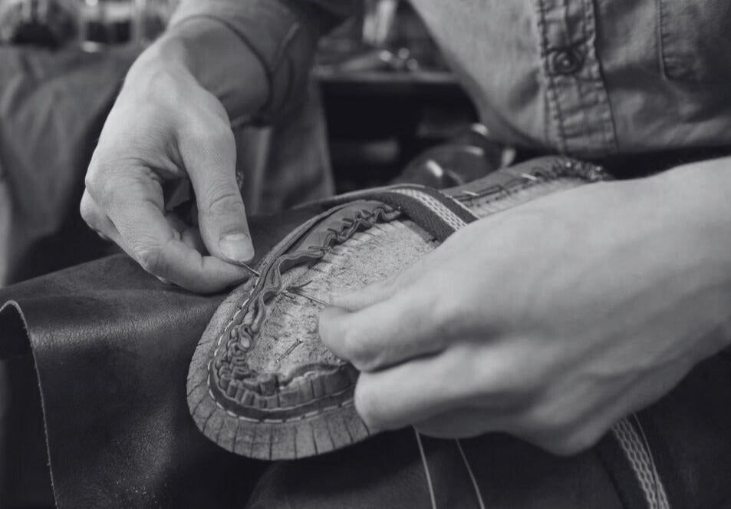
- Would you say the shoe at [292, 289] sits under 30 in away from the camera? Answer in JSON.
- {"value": true}
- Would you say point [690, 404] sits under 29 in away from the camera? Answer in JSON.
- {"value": true}
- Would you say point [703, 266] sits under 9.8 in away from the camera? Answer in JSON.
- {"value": false}
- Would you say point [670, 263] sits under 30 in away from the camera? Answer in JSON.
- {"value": true}
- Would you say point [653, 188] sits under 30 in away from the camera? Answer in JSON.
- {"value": true}
